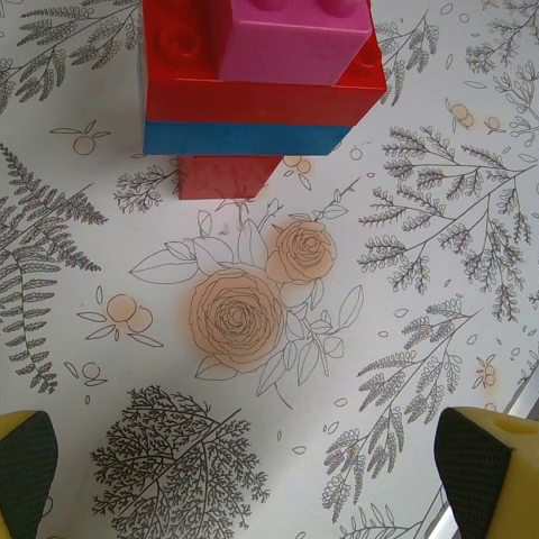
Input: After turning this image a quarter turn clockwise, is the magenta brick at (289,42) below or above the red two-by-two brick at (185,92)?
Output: below
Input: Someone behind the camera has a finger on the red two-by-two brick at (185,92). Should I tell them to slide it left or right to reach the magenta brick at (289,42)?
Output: right
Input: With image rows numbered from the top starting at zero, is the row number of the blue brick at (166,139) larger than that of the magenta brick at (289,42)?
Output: yes
